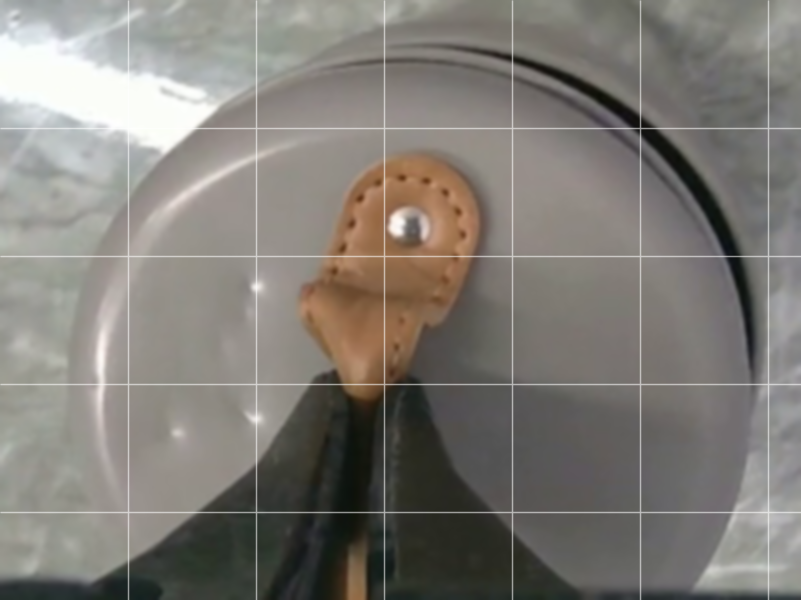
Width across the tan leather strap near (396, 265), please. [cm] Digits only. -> 1.8
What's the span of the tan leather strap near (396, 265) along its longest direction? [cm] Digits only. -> 3.2
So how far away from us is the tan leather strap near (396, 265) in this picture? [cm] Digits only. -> 14.0
